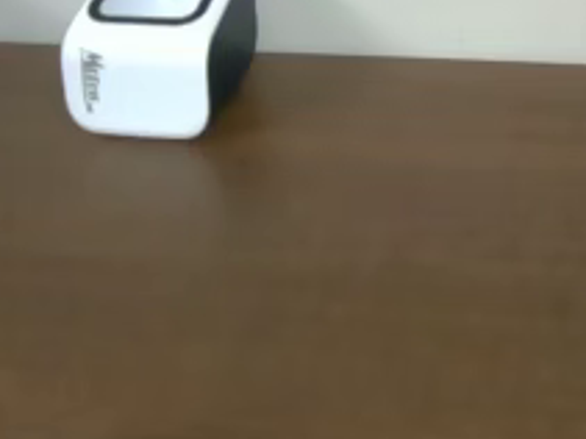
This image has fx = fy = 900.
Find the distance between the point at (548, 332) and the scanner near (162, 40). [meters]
roughly 0.281m
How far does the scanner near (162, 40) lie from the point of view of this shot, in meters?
It's 0.525m away.
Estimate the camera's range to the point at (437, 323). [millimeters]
Its depth is about 382mm.
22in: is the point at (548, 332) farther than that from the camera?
no
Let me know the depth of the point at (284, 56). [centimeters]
Around 64.7cm.
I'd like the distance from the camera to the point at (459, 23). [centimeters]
Close to 60.8cm.
